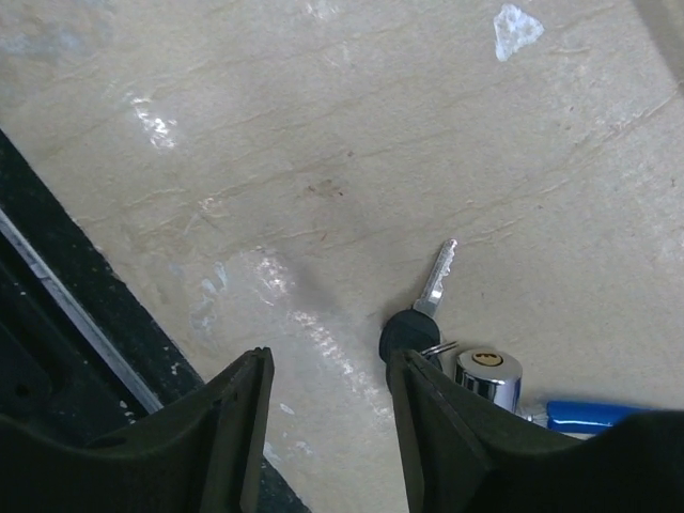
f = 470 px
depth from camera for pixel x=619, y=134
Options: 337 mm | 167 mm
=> 167 mm
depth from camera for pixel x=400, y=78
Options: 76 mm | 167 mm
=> 167 mm
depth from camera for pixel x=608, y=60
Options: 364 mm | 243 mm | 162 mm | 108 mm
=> 162 mm
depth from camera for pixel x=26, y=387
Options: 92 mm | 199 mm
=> 199 mm
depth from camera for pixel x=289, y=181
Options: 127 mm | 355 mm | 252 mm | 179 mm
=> 179 mm
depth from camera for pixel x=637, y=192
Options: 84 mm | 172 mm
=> 172 mm
